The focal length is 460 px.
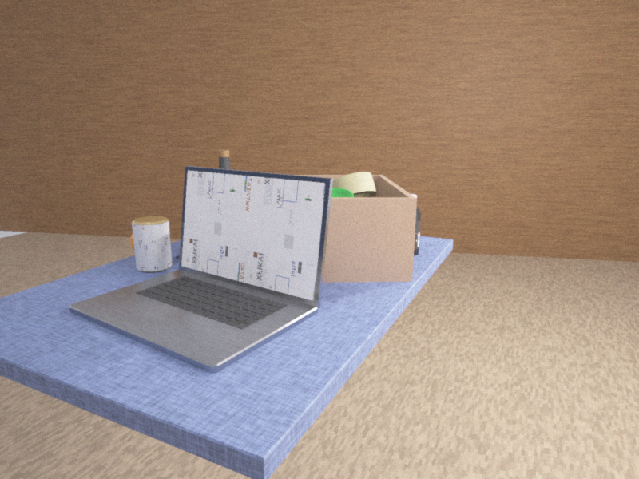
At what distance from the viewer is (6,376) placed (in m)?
0.626

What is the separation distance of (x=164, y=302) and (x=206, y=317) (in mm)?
103

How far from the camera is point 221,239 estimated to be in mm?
885

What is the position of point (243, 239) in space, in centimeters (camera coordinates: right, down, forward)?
(-14.2, -0.1, 85.4)

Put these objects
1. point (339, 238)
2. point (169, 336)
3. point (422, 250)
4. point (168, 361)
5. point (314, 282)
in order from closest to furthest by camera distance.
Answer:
point (168, 361)
point (169, 336)
point (314, 282)
point (339, 238)
point (422, 250)

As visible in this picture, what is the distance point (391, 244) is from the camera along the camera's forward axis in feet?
2.966

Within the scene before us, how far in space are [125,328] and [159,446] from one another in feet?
4.215

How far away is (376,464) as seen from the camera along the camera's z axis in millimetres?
1657

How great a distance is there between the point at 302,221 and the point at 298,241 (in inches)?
1.39

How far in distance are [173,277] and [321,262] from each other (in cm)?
33.2

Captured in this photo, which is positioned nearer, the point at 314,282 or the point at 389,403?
the point at 314,282

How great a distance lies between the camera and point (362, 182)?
1.081 metres

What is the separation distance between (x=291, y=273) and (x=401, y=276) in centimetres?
24.9

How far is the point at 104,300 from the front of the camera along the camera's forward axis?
31.19 inches

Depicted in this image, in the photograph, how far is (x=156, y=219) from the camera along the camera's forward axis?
3.180ft

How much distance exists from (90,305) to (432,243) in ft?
2.687

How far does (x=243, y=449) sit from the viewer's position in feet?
1.482

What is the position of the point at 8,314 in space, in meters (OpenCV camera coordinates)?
(-0.521, 0.125, 0.765)

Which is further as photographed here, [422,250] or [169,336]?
[422,250]

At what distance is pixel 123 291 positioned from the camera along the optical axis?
833mm

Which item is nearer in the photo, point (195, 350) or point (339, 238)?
point (195, 350)

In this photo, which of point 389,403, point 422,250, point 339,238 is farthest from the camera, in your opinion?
point 389,403

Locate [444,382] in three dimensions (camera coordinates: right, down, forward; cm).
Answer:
(59.6, 68.0, 218.0)
